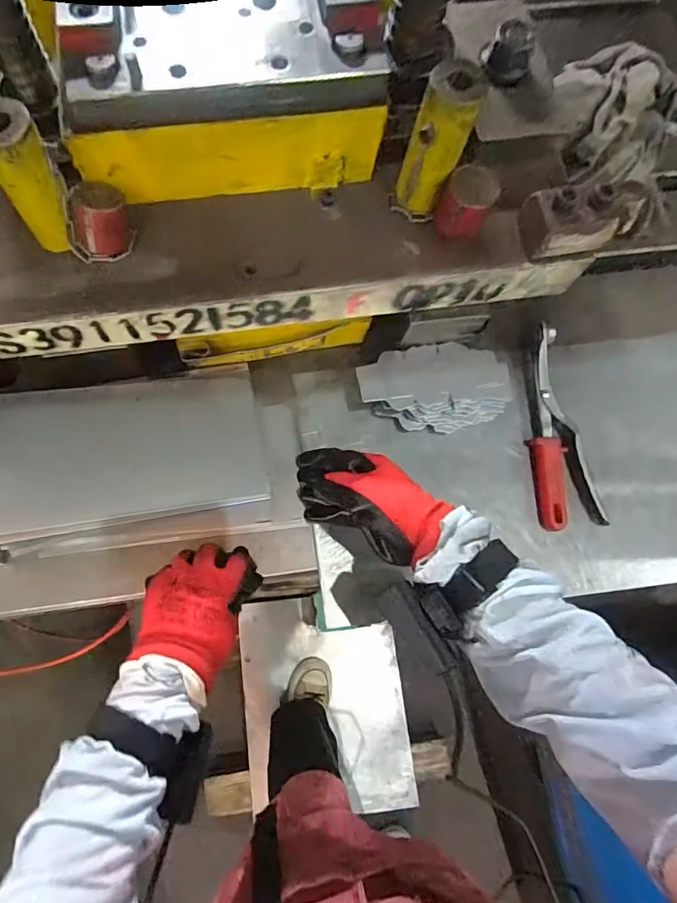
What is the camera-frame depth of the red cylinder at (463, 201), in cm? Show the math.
Edge pixels: (484, 166), (446, 238)
Physical span across the view ≈ 6.4 cm
Span in pixels = √((484 - 446)² + (238 - 166)²) = 81 px
Focal length ≈ 480 px
Distance from the camera = focal length · physical span / span in pixels = 480 · 6.4 / 81 = 37.9 cm
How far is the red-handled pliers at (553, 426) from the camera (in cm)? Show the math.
Edge pixels: (542, 322), (599, 524)
Physical span across the view ≈ 21.1 cm
Span in pixels = √((599 - 542)² + (524 - 322)²) = 210 px
Distance from the camera = focal length · physical span / span in pixels = 480 · 21.1 / 210 = 48.2 cm
